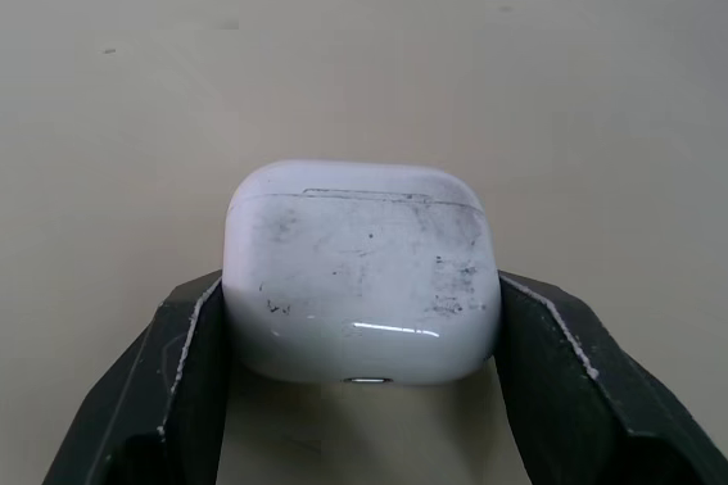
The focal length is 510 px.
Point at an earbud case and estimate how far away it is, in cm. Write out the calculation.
Position in the image: (361, 275)
Edges: (224, 270), (497, 274)
Apparent size = √((497 - 224)² + (274 - 270)²) = 273 px
Actual size ≈ 4.7 cm
Depth = focal length · actual size / apparent size = 510 · 4.7 / 273 = 8.8 cm
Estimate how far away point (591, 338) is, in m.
0.067
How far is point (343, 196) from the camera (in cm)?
9.1
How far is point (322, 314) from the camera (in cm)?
8.0
